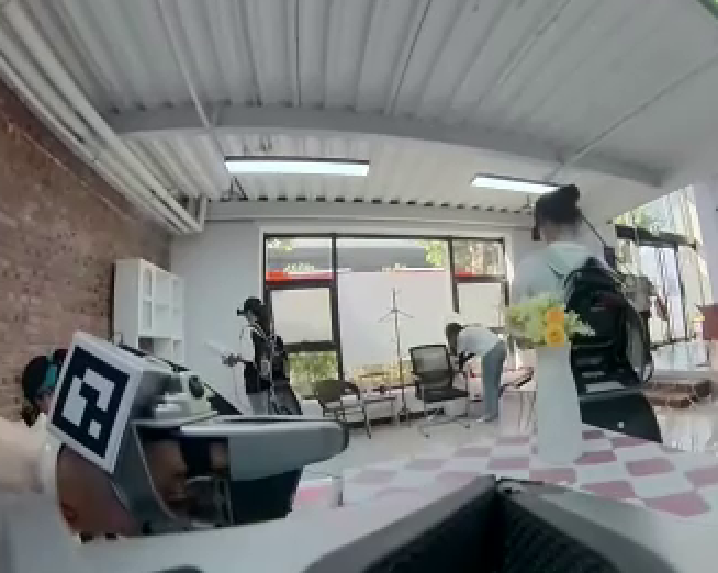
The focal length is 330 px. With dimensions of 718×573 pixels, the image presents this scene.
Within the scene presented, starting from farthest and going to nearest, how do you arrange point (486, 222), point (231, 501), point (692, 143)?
point (486, 222) → point (692, 143) → point (231, 501)

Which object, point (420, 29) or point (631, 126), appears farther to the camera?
point (631, 126)

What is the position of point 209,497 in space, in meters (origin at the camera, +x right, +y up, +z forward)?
(-0.108, -0.133, 0.207)

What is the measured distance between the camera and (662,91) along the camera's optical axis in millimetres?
1657

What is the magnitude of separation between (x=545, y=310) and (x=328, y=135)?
2.615m

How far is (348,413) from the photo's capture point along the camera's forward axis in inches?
163.16

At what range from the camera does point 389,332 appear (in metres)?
4.660

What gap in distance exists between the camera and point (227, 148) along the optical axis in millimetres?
3295

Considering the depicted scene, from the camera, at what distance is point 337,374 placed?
4626 millimetres

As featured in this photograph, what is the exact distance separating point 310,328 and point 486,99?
11.526 feet

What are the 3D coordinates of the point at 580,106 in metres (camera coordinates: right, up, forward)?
(1.750, 1.631, 2.222)

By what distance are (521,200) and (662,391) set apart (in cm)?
326.8

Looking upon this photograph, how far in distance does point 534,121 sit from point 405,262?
2.683 metres

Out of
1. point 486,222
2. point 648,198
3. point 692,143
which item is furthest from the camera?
point 486,222

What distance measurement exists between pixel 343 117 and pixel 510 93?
1.365 meters

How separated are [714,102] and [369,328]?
4727 mm

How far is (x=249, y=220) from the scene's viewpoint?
460.8 cm

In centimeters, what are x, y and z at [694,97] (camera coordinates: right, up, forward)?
(258.0, 173.3, 160.4)

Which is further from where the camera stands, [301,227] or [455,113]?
[301,227]

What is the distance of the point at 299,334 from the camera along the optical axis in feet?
15.434

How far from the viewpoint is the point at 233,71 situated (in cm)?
229.5

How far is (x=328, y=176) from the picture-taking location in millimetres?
3944

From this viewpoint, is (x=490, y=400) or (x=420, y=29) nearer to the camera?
(x=420, y=29)
